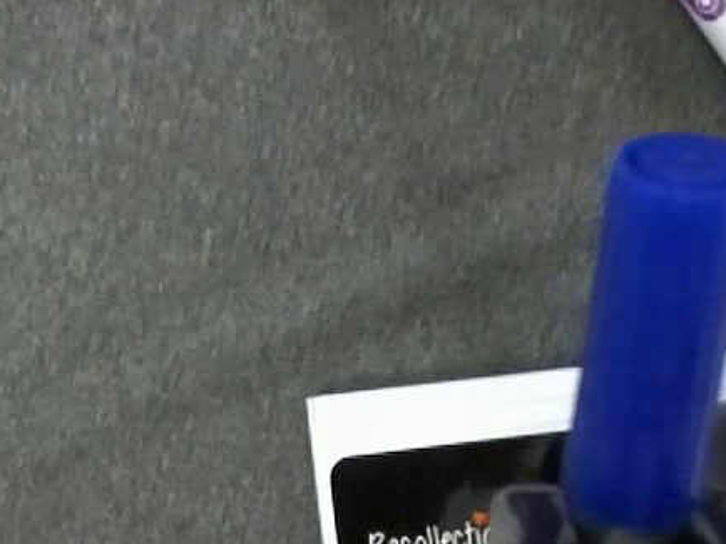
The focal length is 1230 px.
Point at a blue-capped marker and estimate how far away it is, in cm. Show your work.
Position in the image: (659, 335)
Edges: (624, 531), (693, 135)
Apparent span = √((693 - 624)² + (531 - 135)²) = 402 px
True span ≈ 5.1 cm
Distance = focal length · true span / apparent span = 1230 · 5.1 / 402 = 15.6 cm
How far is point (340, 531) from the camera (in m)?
0.369
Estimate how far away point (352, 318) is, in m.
0.379
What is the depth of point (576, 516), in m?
0.164
